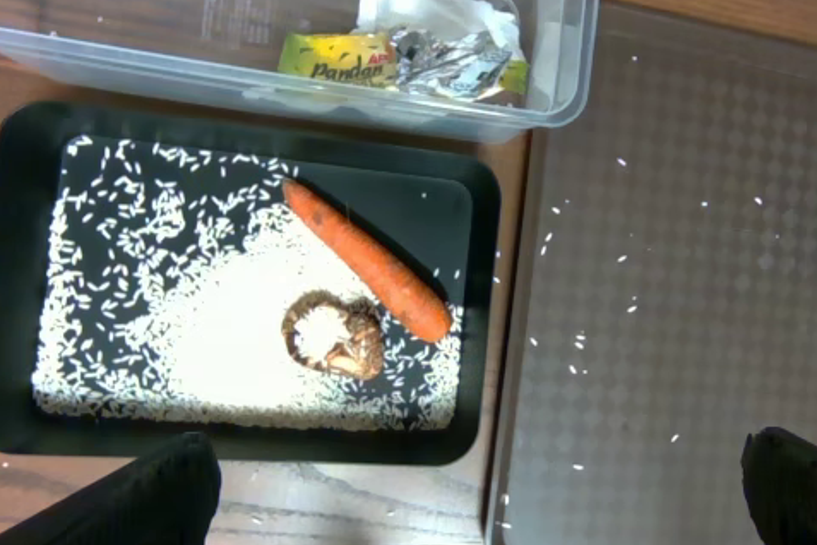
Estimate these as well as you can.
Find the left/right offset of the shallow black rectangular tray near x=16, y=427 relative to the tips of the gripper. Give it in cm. Left 26.7 centimetres.
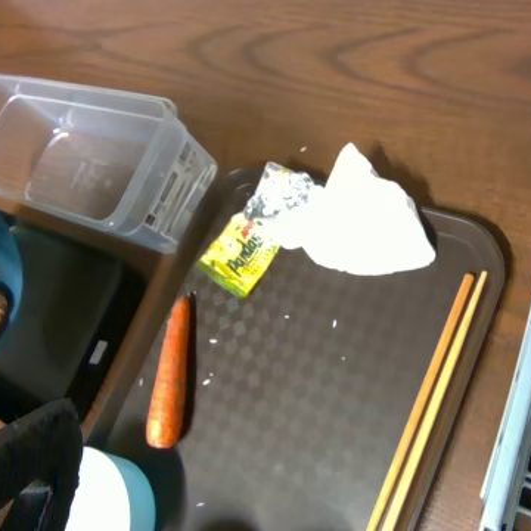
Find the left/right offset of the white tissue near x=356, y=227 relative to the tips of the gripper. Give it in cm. Right 1.7 centimetres.
